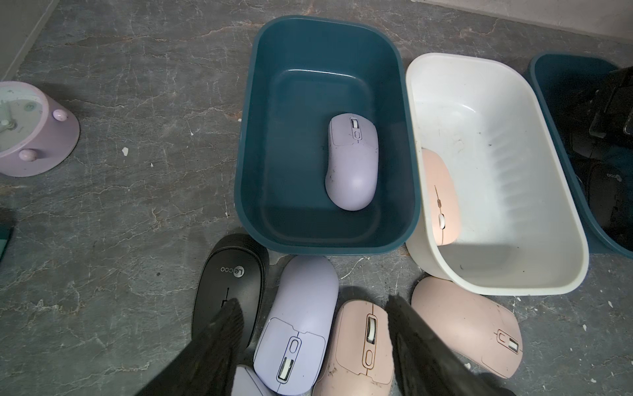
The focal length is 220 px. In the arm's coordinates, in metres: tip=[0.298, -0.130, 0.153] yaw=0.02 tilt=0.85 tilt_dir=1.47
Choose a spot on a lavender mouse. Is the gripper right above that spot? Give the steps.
Lavender mouse: at (297, 309)
Where the gripper would land: (300, 298)
Gap right in the picture ~ -0.002 m
Gap up in the picture ~ -0.008 m
Picture right, in the arm's axes = (cos(yaw), sin(yaw)) = (cos(0.02), sin(0.02)) = (1.000, 0.020)
Picture up, in the arm's axes = (-sin(yaw), cos(yaw)) = (-0.020, 1.000)
Move = gap right * picture right + gap up * picture up = -0.002 * (1.000, 0.020) + (-0.008) * (-0.020, 1.000) = (-0.002, -0.008) m
Goal = tip + move = (0.298, -0.130) + (-0.002, -0.008) = (0.296, -0.138) m
Length of the move = sqrt((-0.002)**2 + (-0.008)**2) = 0.008 m
Lined up (within 0.02 m)? 0.008 < 0.02, so yes
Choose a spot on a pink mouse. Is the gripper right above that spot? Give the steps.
Pink mouse: at (363, 346)
Where the gripper would land: (300, 298)
Gap right in the picture ~ 0.054 m
Gap up in the picture ~ -0.036 m
Picture right, in the arm's axes = (cos(yaw), sin(yaw)) = (cos(0.02), sin(0.02)) = (1.000, 0.020)
Picture up, in the arm's axes = (-sin(yaw), cos(yaw)) = (-0.020, 1.000)
Move = gap right * picture right + gap up * picture up = 0.054 * (1.000, 0.020) + (-0.036) * (-0.020, 1.000) = (0.055, -0.035) m
Goal = tip + move = (0.298, -0.130) + (0.055, -0.035) = (0.353, -0.165) m
Length of the move = sqrt(0.055**2 + (-0.035)**2) = 0.065 m
Lined up (within 0.02 m)? 0.065 >= 0.02, so no
